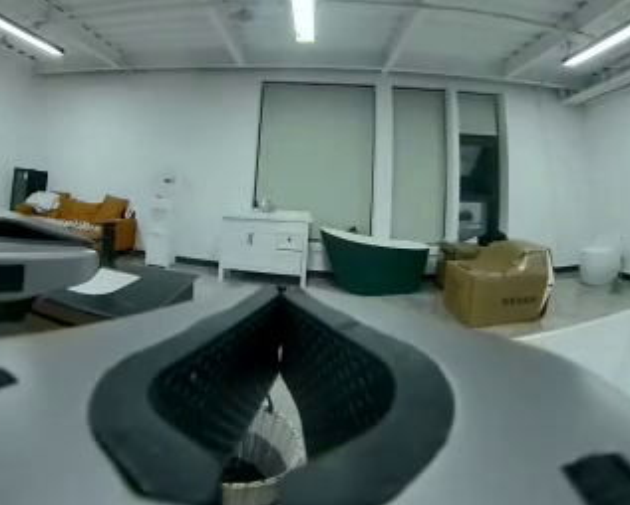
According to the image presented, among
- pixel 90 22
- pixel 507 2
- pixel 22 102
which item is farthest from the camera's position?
pixel 22 102

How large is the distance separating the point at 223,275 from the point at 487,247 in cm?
293.8

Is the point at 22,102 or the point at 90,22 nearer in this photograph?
the point at 90,22

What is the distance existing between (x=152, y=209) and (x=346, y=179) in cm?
254.7

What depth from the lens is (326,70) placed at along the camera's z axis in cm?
345.6

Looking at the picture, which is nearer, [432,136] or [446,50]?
[446,50]

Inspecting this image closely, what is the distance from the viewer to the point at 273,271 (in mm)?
3453

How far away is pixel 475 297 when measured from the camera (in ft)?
8.367

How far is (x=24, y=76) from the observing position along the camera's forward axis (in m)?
2.940

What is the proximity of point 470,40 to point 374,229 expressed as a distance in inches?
101.76

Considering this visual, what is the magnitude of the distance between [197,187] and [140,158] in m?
0.986

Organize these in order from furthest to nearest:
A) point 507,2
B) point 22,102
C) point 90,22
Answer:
point 22,102 > point 90,22 > point 507,2

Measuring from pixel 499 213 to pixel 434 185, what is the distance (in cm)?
110.4

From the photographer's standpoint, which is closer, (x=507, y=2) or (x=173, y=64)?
(x=507, y=2)

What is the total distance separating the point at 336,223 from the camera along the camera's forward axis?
3.971m

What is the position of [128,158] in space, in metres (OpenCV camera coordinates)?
(-2.653, -1.184, 3.631)

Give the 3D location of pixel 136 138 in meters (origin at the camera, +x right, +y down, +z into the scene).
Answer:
(-2.537, -1.467, 3.569)

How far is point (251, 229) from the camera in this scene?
3.344 m

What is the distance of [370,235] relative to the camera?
13.093 ft

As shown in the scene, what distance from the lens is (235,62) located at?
3.156m

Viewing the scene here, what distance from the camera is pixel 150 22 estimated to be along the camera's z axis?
7.629 feet

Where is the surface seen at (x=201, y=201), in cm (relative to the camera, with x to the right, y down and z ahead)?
(-149.3, -61.3, 377.9)

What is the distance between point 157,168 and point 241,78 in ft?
5.619
